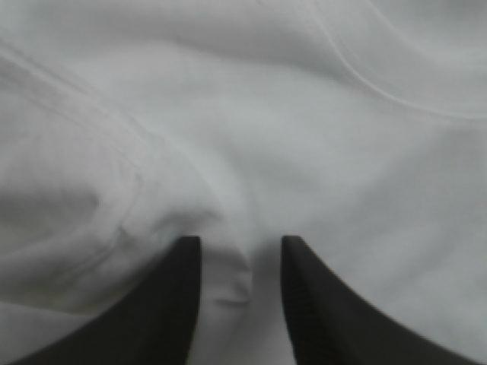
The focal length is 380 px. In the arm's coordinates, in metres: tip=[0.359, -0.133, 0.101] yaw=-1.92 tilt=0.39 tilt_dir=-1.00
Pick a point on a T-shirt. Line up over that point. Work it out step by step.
T-shirt: at (304, 114)
Where the gripper would land: (236, 251)
Offset right in the image ~ 0.028 m
Offset up in the image ~ 0.049 m
Image right, in the arm's axes = (cos(yaw), sin(yaw)) = (cos(-1.92), sin(-1.92)) = (-0.342, -0.940)
Image up, in the arm's axes = (-sin(yaw), cos(yaw)) = (0.940, -0.342)
Move = offset right * image right + offset up * image up = 0.028 * (-0.342, -0.940) + 0.049 * (0.940, -0.342) = (0.036, -0.043) m
New position = tip + move = (0.359, -0.133) + (0.036, -0.043) = (0.395, -0.176) m
Distance to move = sqrt(0.036**2 + (-0.043)**2) = 0.056 m
Lined up already (within 0.02 m)? 0.056 >= 0.02, so no
